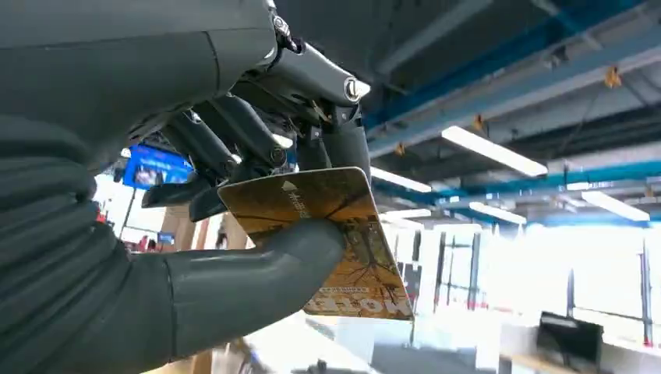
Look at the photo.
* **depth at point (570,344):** 2.23m
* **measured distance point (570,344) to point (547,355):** 0.22m
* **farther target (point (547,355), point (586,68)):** point (547,355)
